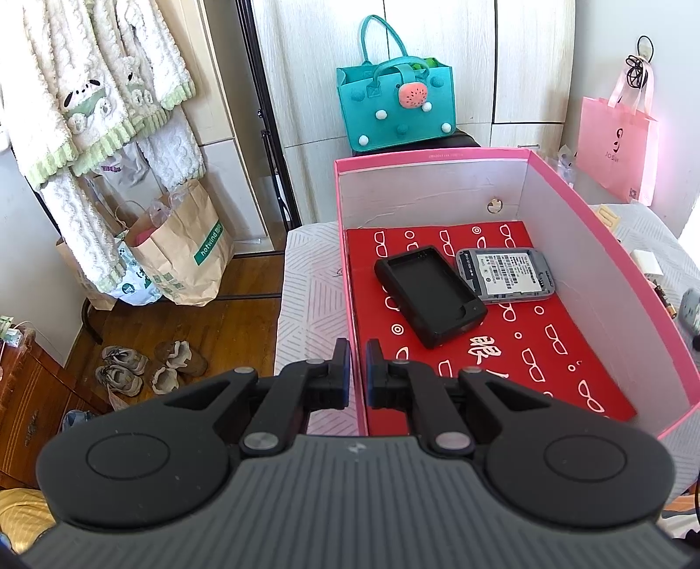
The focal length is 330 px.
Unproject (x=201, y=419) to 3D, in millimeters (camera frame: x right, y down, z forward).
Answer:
(-35, 34, 63)

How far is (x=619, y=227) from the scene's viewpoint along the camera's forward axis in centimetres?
35.4

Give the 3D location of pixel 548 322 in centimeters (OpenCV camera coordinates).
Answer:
(17.4, 4.6, 25.5)

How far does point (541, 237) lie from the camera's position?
29.9cm

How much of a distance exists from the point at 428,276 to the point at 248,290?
105.0cm

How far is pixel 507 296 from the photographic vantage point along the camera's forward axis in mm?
273

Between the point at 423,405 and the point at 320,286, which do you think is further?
the point at 320,286

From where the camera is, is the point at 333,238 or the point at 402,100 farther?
the point at 402,100

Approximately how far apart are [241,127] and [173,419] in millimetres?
1161

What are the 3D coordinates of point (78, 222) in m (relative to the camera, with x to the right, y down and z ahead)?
(-0.643, -0.113, 0.549)

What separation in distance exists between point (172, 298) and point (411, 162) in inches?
37.37

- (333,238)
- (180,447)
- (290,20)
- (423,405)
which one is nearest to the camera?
(180,447)

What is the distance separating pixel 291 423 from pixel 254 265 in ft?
4.273

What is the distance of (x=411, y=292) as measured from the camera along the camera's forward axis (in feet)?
0.875

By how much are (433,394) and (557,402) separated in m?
0.034

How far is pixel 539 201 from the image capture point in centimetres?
29.2

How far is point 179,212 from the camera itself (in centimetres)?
87.0

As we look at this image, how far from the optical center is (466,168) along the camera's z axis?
0.997 ft

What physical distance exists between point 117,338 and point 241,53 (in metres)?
1.221

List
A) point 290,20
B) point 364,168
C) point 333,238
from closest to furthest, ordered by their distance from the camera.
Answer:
point 364,168, point 333,238, point 290,20

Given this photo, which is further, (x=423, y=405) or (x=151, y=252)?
(x=151, y=252)

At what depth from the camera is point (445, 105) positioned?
75.0cm

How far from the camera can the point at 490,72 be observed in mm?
838
